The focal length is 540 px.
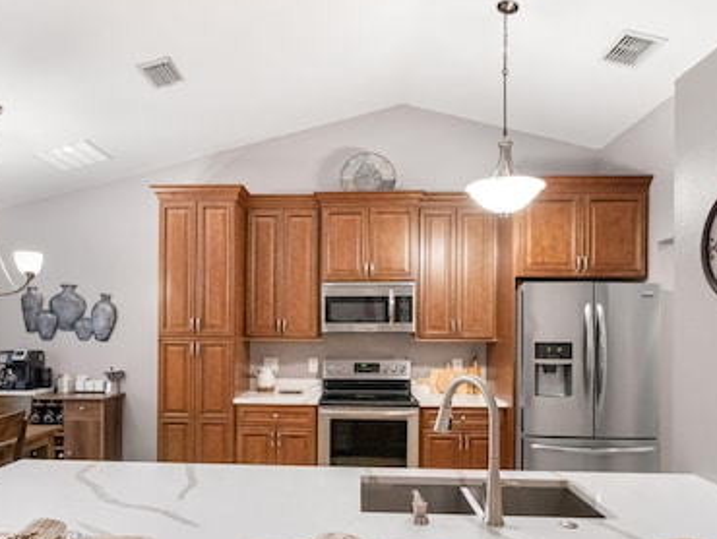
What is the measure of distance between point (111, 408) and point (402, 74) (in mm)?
3389

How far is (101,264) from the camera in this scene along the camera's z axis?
456 centimetres

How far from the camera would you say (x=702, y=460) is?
71.5 inches

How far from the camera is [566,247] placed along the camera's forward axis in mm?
3945

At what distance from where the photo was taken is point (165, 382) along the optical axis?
12.6 ft

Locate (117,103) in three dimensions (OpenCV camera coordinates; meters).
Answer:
(-1.52, -1.02, 3.45)

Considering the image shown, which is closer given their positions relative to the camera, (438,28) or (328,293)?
(438,28)

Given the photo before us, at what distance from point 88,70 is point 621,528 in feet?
10.5

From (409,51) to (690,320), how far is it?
8.27 feet

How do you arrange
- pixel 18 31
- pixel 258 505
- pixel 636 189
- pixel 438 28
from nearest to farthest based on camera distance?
pixel 258 505
pixel 18 31
pixel 438 28
pixel 636 189

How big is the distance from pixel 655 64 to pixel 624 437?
2.19 meters

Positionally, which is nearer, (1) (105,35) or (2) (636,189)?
(1) (105,35)

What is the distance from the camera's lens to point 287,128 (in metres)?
4.54

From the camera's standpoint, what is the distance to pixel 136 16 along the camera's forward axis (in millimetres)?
2696

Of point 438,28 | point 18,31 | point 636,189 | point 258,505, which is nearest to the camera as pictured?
point 258,505

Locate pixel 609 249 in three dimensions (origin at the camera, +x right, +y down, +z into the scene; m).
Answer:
(1.74, -0.12, 3.95)

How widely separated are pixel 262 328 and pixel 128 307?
130 cm

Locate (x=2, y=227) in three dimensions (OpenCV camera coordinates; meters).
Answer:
(-3.10, -0.35, 4.61)

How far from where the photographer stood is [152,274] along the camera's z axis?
454 centimetres

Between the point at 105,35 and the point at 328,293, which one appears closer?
the point at 105,35

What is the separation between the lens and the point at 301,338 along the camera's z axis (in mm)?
4082

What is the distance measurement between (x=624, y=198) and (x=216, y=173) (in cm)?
314

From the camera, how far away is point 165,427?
3.78 m
